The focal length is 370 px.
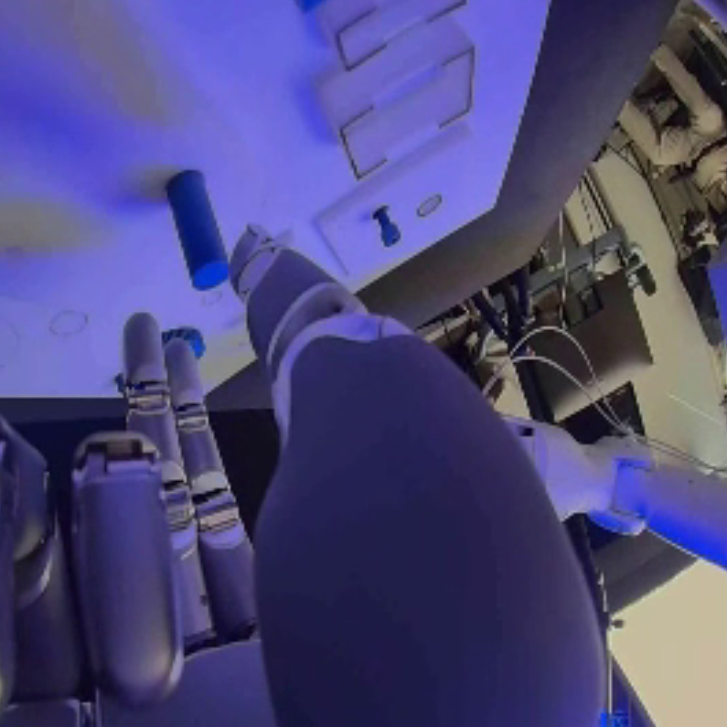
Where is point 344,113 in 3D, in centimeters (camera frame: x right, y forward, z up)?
(-0.5, 14.6, 8.4)

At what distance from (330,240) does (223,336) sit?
123 mm

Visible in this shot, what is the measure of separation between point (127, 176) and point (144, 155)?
0.037 ft

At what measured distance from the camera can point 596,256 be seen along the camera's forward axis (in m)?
1.400

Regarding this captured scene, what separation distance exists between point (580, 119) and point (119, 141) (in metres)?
0.360

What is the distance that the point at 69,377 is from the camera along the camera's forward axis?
208 mm

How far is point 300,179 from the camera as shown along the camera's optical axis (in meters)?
0.194

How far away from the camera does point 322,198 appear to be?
22.0cm

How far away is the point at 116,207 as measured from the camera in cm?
13.3

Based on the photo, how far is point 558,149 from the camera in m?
0.333

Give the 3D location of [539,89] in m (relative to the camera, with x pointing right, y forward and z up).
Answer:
(0.128, 0.227, 0.154)

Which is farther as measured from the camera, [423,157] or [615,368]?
[615,368]

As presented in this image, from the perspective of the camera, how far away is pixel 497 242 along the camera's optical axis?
0.516 meters

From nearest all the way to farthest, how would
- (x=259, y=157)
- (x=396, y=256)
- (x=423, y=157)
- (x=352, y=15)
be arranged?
(x=352, y=15) → (x=259, y=157) → (x=423, y=157) → (x=396, y=256)

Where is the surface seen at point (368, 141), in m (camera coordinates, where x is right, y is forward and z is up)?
(0.005, 0.165, 0.083)

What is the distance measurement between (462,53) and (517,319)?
0.785 m

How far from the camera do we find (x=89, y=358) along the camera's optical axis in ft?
0.676

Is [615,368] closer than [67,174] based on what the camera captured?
No

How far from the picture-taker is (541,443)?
16.25 inches

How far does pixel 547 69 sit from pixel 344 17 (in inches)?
6.77

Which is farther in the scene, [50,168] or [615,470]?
[615,470]

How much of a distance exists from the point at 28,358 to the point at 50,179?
0.120 meters

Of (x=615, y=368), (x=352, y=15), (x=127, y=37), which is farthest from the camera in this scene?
(x=615, y=368)
